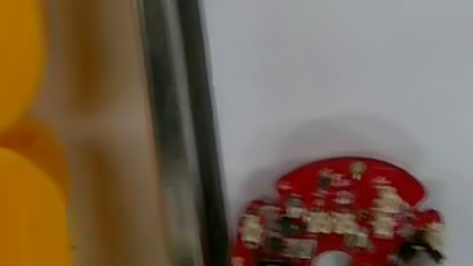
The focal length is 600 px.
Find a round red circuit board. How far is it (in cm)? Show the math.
Position in the image: (334, 239)
Opposite edges: (231, 246), (443, 246)
Apparent size = 443 - 231 = 212 px
Physical size ≈ 9.0 cm
Distance = focal length × physical size / apparent size = 600 × 9.0 / 212 = 25.5 cm
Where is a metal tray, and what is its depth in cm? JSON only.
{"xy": [166, 57], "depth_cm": 21.7}
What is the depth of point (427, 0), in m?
0.25
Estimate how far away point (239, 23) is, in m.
0.24
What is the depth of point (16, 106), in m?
0.18
